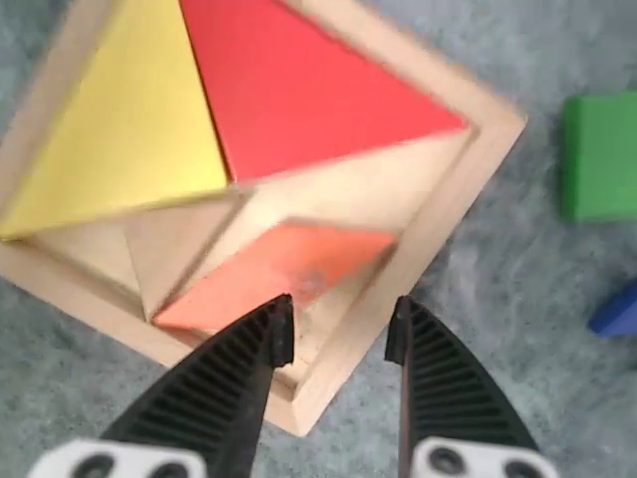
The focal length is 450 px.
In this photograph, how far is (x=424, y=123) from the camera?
0.414 feet

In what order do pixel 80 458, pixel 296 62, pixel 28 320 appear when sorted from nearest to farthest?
pixel 80 458, pixel 296 62, pixel 28 320

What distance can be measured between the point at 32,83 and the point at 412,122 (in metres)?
0.111

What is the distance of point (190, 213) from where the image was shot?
0.132m

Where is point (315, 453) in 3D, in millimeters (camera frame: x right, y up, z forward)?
(-4, -75, 157)

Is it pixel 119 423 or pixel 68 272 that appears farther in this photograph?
pixel 68 272

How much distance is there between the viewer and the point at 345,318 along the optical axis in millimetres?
141

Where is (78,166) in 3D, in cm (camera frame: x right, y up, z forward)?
(-7.0, 2.0, 12.6)

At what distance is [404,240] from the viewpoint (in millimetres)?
132

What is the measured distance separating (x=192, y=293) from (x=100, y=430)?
64mm

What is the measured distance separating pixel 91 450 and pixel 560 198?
0.136 m

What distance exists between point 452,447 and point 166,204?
9.9cm

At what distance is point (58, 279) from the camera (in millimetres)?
133

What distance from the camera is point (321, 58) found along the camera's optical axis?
0.123m

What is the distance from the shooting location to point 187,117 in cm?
12.5

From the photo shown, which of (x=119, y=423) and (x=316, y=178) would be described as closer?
(x=119, y=423)

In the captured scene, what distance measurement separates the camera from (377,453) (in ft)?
0.518

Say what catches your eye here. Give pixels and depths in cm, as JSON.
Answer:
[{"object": "yellow triangle", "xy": [130, 139], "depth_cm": 12.6}, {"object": "red triangle", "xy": [300, 90], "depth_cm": 12.4}]
